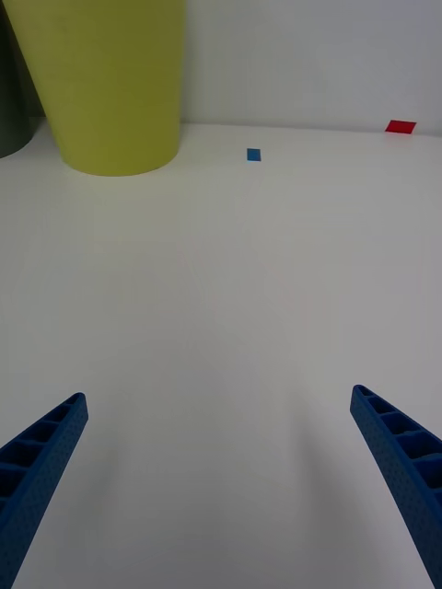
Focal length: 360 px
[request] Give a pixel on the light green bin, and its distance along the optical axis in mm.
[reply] (107, 87), 382 millimeters
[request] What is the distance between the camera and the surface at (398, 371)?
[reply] approximately 255 millimeters
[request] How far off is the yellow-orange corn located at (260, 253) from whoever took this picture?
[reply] not in view
